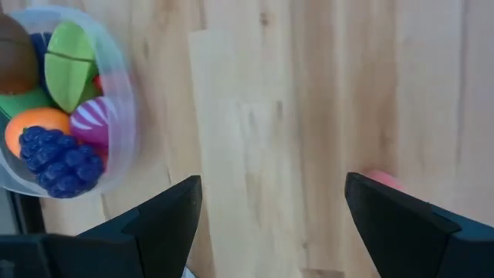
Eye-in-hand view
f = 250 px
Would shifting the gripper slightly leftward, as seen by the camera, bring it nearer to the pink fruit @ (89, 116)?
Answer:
Yes
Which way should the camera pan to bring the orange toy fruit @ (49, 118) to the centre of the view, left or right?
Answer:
Left
